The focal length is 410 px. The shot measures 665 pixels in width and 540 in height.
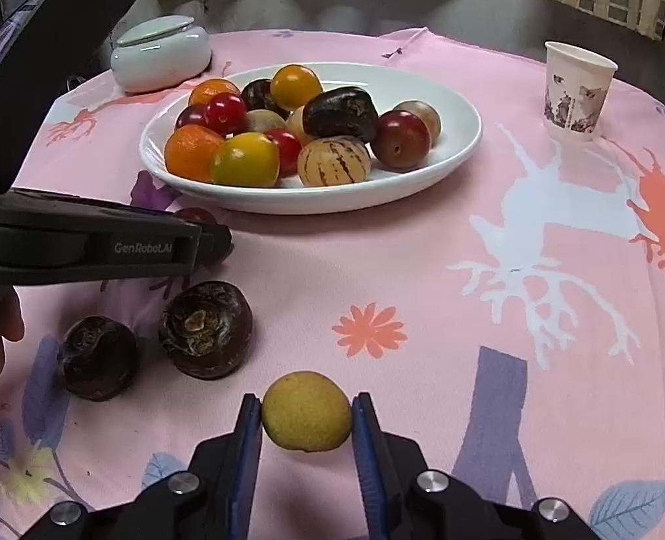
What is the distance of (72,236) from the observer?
0.09 metres

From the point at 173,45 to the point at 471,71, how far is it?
363 millimetres

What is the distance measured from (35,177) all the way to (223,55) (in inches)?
12.24

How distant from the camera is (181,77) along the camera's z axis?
1.492ft

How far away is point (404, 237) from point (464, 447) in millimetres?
122

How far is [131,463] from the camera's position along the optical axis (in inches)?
5.24

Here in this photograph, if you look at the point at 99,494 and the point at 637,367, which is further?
the point at 637,367

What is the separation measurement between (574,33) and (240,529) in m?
1.09

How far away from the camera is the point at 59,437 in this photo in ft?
0.46

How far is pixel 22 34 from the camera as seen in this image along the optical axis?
0.236ft

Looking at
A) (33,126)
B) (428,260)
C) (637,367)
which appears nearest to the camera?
(33,126)

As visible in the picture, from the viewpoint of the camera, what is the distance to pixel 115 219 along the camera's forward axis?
0.10 m

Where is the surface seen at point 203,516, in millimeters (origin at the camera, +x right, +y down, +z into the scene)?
(-26, 50, 69)

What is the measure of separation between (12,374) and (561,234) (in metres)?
0.33

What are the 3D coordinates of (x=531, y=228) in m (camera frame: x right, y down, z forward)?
(0.121, -0.027, 0.227)

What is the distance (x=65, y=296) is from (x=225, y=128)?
14.8cm

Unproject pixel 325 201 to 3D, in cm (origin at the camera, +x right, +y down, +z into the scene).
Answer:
(-0.3, -3.5, 20.6)

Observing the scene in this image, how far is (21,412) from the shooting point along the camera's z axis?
5.77 inches

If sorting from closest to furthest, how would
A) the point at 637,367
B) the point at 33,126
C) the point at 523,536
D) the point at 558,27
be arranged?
the point at 523,536 → the point at 33,126 → the point at 637,367 → the point at 558,27

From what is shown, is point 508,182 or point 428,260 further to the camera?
point 508,182

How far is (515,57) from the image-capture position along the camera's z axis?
1.599 feet

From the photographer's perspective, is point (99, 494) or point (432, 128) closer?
point (99, 494)

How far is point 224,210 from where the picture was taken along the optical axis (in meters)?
0.24
